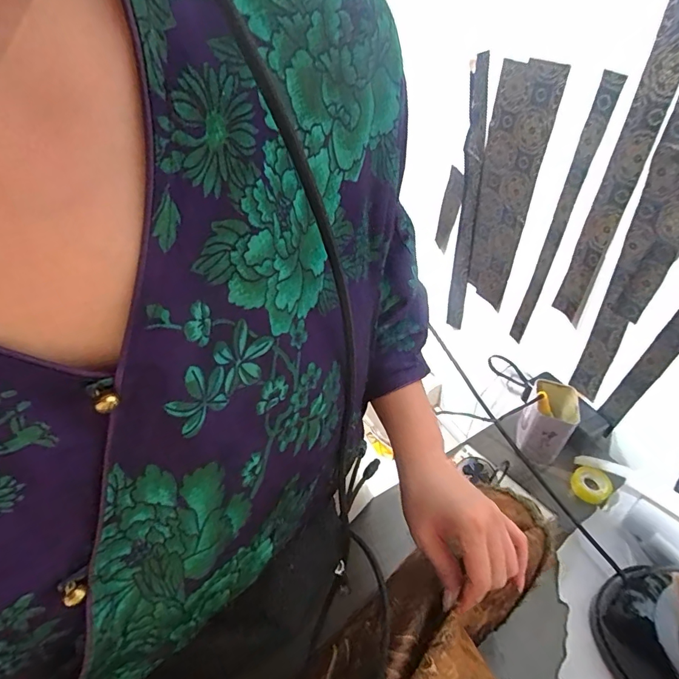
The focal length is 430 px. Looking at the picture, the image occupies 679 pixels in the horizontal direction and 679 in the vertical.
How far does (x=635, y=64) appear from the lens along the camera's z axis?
1.602 ft

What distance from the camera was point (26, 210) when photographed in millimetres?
134

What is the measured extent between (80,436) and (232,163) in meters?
0.127

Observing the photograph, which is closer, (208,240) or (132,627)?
(208,240)

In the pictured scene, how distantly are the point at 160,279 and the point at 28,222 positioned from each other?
0.045m

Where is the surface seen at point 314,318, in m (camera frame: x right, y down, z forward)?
(-0.013, -0.011, 0.224)

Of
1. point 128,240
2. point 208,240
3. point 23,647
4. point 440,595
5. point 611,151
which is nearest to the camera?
point 128,240

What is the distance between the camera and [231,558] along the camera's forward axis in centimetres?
24.1

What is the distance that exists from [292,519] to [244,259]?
17.3 cm

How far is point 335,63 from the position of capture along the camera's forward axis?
18.7 cm

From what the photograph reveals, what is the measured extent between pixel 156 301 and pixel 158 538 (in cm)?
12.1

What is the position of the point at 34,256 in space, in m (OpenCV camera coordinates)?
(-0.099, -0.027, 0.140)

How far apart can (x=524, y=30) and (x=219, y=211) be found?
647mm

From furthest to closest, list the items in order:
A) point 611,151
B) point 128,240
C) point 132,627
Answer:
point 611,151 → point 132,627 → point 128,240

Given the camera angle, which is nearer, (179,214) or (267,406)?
(179,214)

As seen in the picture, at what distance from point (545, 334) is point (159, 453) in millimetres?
709

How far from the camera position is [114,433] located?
18.5 cm

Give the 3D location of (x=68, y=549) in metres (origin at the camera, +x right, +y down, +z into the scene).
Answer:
(-0.117, 0.090, 0.189)

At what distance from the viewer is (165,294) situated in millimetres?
170

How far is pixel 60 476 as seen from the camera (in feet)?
0.589

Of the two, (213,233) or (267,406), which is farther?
(267,406)

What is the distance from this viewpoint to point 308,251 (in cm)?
21.1

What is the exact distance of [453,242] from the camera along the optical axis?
2.837 feet
